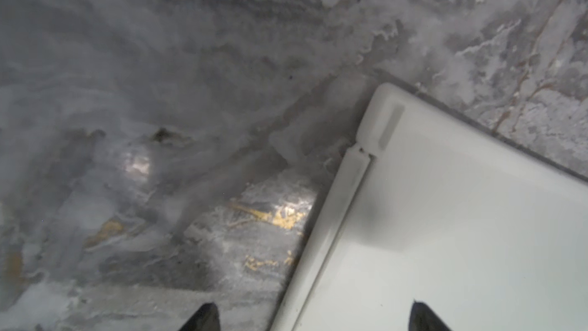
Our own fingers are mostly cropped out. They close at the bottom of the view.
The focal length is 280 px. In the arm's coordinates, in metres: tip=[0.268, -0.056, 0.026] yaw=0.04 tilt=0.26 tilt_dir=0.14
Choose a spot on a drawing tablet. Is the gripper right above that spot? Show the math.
Drawing tablet: pixel (484, 249)
Spot straight below the gripper: (306, 279)
Gap right in the image ≈ 0.085 m
Gap up in the image ≈ -0.003 m
Image right, in the arm's axes = (cos(yaw), sin(yaw)) = (cos(0.04), sin(0.04)) = (0.999, 0.040)
Image up, in the arm's axes = (-sin(yaw), cos(yaw)) = (-0.040, 0.999)
Move = gap right × image right + gap up × image up = 0.085 × (0.999, 0.040) + (-0.003) × (-0.040, 0.999) = (0.085, 0.000) m
Target = tip + move = (0.268, -0.056) + (0.085, 0.000) = (0.353, -0.056) m
Distance to move = √(0.085² + 0.000²) = 0.085 m
Lined up (within 0.02 m)? 0.085 ≥ 0.02, so no
